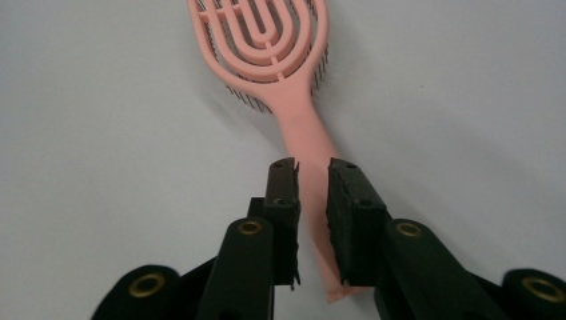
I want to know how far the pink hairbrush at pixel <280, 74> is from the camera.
Maybe 15.5 cm.
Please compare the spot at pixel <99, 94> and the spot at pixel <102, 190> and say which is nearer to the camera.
The spot at pixel <102, 190>, it seems.
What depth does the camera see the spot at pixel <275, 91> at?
15.3 cm.
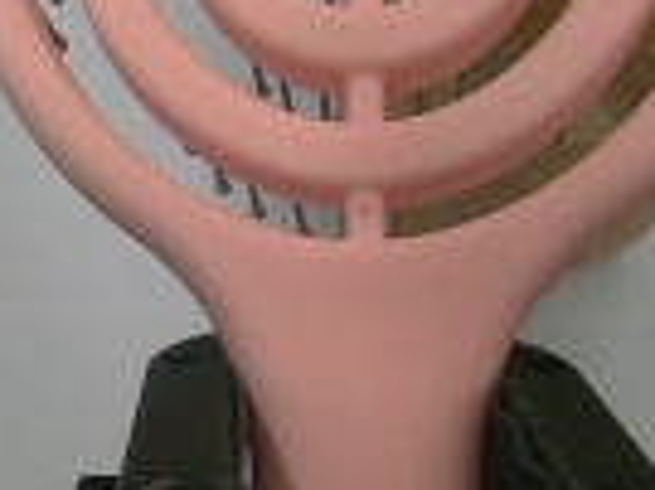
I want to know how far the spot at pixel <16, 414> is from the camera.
Maybe 23.9 cm.
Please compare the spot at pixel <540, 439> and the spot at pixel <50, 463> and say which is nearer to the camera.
The spot at pixel <540, 439>, it seems.
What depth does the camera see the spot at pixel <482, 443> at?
8.6 cm.
